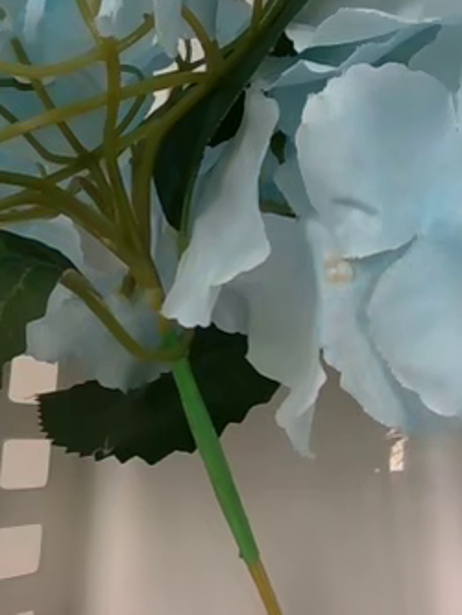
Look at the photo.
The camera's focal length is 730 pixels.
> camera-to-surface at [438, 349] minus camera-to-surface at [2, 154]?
-3.6 centimetres
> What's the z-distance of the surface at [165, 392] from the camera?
16.8 centimetres
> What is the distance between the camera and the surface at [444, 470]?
19.0 centimetres
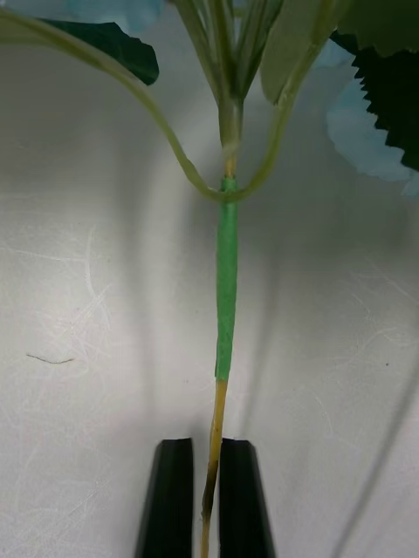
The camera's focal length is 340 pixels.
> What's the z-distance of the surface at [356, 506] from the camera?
12.5 centimetres
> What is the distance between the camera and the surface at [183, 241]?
11.3 centimetres
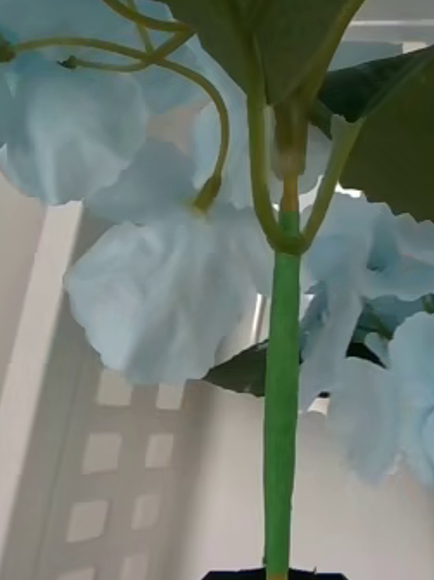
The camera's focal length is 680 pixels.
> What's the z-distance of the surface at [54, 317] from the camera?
24.2 centimetres
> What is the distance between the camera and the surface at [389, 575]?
27.8 centimetres
